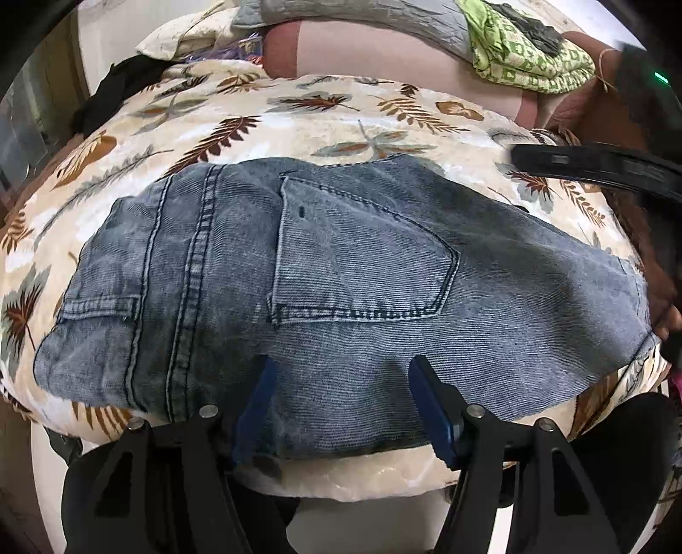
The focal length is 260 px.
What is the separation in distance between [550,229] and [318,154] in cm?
29.4

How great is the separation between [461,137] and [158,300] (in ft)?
1.490

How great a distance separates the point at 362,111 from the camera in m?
0.342

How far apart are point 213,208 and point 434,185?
0.647 ft

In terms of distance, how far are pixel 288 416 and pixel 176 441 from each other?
0.056 meters

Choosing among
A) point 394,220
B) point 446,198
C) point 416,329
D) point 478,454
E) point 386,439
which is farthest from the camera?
point 446,198

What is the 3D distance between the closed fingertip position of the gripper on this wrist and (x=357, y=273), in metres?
0.048

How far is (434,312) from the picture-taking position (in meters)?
0.152

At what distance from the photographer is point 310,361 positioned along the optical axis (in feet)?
0.388

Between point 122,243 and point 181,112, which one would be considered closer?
point 122,243

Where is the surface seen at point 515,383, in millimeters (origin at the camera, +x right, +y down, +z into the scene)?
(110, 57, 131)

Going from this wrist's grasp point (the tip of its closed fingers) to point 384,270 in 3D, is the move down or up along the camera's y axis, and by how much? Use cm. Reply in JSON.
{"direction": "up", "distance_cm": 4.8}

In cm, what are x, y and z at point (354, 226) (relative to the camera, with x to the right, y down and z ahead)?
(0.9, -4.2, 15.9)

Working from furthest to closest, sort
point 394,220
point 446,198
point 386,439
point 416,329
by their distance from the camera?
1. point 446,198
2. point 394,220
3. point 416,329
4. point 386,439

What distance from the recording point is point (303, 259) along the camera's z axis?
0.130m

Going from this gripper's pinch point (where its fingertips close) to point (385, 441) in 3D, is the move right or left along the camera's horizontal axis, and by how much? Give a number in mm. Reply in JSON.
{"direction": "right", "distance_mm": 22}

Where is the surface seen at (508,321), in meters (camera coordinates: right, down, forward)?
(0.121, 0.021, 0.158)

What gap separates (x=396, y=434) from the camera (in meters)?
0.111

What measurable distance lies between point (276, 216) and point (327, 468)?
0.481 ft

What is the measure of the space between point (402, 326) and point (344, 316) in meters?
0.034

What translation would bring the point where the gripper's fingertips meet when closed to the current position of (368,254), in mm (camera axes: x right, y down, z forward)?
(17, -58, 21)

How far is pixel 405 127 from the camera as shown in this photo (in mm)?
327

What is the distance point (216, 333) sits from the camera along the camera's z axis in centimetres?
11.1

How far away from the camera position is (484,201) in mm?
230

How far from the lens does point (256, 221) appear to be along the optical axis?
0.131 metres

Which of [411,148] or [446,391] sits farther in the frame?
[411,148]

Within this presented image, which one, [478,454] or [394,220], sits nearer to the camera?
[478,454]
